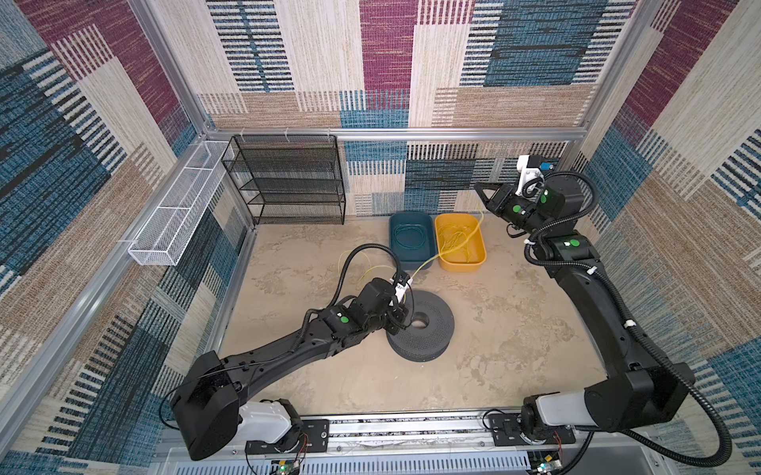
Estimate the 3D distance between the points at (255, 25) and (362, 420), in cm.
103.5
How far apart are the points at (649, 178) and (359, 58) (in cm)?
80.9
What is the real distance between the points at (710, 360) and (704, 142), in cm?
45.0
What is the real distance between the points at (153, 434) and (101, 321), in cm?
32.6
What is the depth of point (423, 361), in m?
0.862
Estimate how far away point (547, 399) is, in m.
0.627
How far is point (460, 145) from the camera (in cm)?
104.8
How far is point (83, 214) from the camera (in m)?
0.569
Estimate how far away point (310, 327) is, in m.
0.538
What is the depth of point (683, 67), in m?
0.668
